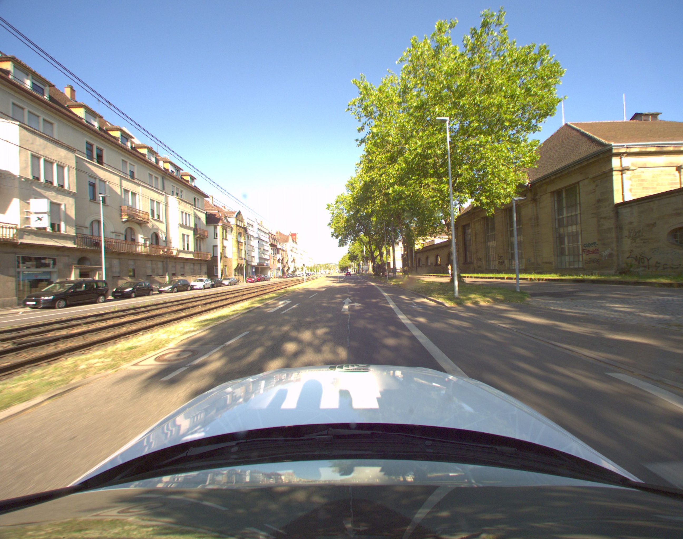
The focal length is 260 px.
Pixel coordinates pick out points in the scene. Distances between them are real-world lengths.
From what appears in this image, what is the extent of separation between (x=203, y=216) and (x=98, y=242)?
68.4 feet

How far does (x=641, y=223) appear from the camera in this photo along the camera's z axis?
14855 mm

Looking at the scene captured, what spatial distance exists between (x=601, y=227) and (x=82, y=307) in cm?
3645

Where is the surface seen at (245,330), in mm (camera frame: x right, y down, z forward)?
(-2770, 1697, 7004)

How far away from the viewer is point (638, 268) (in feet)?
49.5

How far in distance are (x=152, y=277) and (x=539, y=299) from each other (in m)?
38.1

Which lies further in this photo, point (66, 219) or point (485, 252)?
point (485, 252)

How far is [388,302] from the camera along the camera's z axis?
13.3 metres

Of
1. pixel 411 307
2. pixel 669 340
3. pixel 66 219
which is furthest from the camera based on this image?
pixel 66 219

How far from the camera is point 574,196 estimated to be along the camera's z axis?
62.5 feet

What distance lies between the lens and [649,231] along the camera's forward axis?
14493 millimetres

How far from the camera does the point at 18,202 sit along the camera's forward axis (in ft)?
58.8

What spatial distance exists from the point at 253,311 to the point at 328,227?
39.0 meters

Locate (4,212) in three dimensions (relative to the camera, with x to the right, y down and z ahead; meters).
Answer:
(-23.35, -3.75, 17.46)

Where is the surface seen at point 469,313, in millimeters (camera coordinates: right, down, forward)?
(4574, 1678, 9500)

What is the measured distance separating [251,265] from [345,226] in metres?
29.4

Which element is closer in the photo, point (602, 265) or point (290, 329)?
point (290, 329)

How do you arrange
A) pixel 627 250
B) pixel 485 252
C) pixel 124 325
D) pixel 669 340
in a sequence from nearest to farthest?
1. pixel 669 340
2. pixel 124 325
3. pixel 627 250
4. pixel 485 252

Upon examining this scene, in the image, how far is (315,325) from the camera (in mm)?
7516

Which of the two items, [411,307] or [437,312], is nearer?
[437,312]

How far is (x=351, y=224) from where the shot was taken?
4477cm

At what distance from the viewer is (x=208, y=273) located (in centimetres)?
5026

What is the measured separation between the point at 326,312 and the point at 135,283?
78.4 ft
